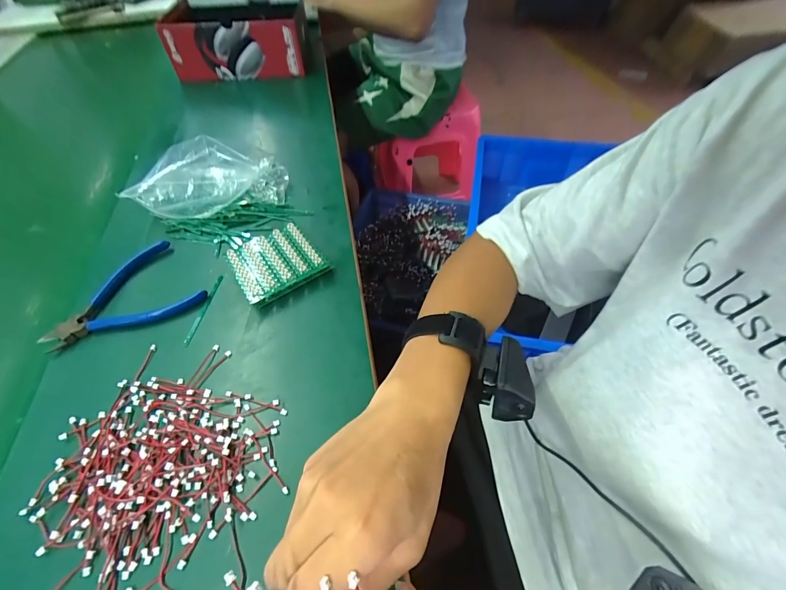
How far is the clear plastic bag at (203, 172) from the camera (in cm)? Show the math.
Edge pixels: (118, 194), (282, 166)
Real size parallel to the image plane: about 20.8 cm
Size in the image = sqrt((282 - 118)^2 + (194 - 166)^2) = 166 px
Focal length: about 350 px
Depth = focal length * real size / size in the image = 350 * 20.8 / 166 = 43.9 cm
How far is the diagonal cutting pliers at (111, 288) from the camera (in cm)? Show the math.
Edge pixels: (37, 342), (208, 294)
Real size parallel to the image plane: about 18.6 cm
Size in the image = sqrt((208 - 37)^2 + (342 - 294)^2) = 178 px
Depth = focal length * real size / size in the image = 350 * 18.6 / 178 = 36.6 cm
